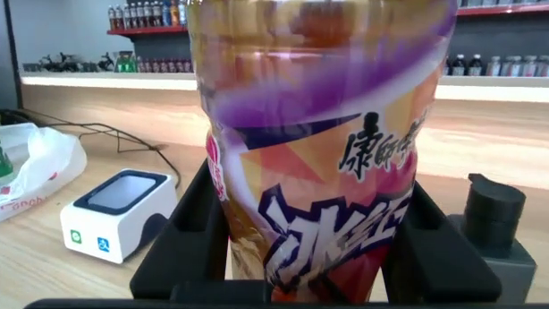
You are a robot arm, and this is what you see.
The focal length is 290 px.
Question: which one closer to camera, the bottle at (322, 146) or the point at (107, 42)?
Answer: bottle at (322, 146)

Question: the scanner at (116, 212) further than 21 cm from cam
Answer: yes

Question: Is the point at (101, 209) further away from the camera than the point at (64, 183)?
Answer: no

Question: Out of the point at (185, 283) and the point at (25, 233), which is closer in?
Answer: point at (185, 283)

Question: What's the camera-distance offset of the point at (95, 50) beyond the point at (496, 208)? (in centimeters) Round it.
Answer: 365

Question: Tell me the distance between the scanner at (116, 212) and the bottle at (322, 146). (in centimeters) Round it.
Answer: 34

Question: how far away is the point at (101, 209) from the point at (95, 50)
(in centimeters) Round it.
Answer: 435

